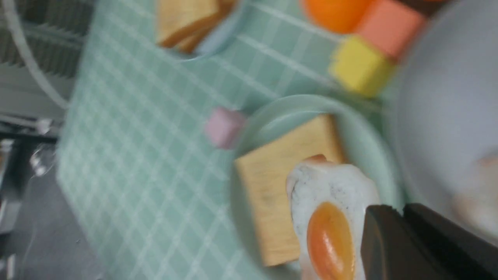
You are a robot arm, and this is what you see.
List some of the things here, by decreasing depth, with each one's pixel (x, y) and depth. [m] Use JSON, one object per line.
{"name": "light blue bowl", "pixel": [222, 35], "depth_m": 0.429}
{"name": "pink block", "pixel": [223, 126], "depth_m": 0.381}
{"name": "bread slice", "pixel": [263, 172], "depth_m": 0.356}
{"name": "light green plate", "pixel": [365, 148], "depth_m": 0.303}
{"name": "yellow block", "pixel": [361, 68], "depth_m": 0.280}
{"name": "pink block", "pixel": [390, 26], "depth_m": 0.268}

